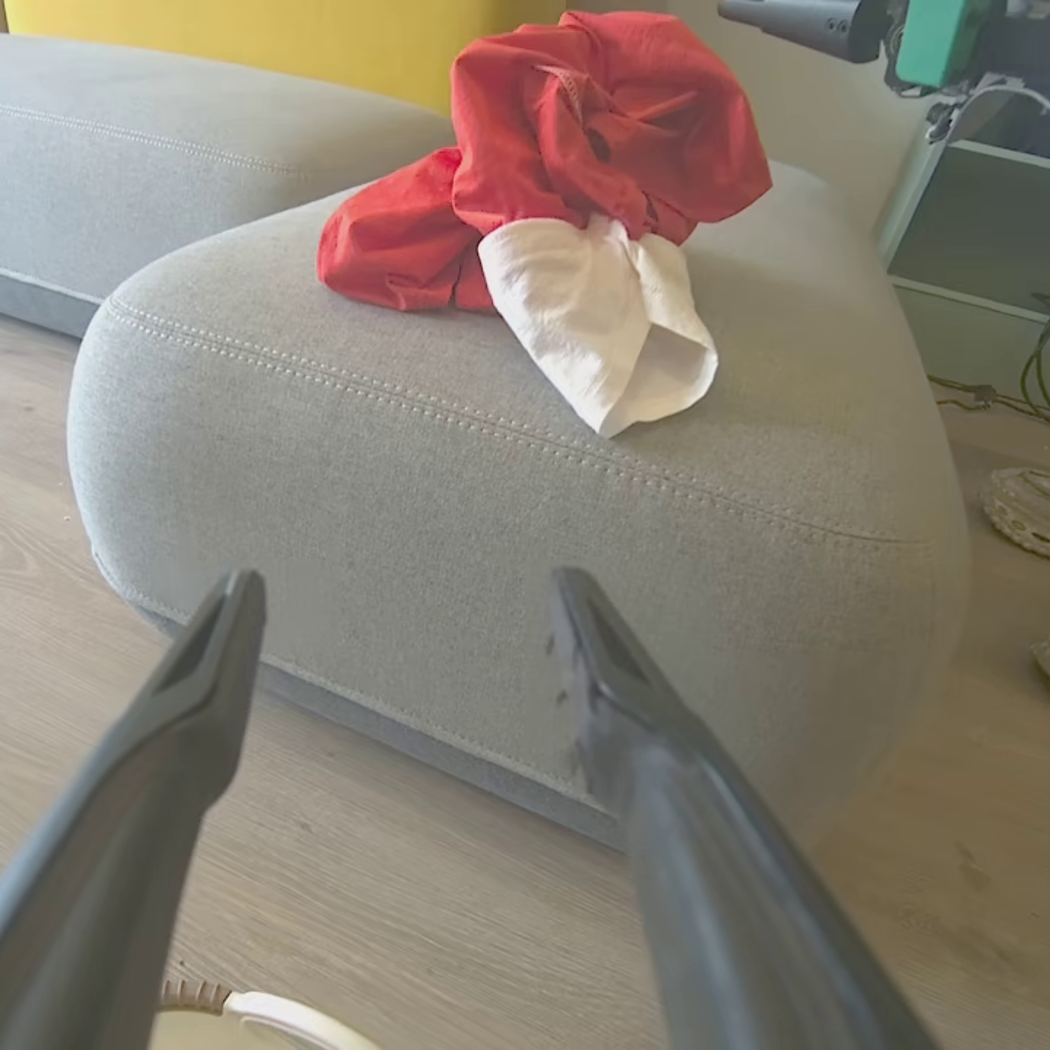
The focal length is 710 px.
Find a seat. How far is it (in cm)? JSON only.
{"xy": [489, 483], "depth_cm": 38.0}
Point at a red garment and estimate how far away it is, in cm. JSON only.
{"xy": [576, 133], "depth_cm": 38.1}
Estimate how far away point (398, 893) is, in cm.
50.9
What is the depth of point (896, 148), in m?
1.299
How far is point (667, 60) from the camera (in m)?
0.384
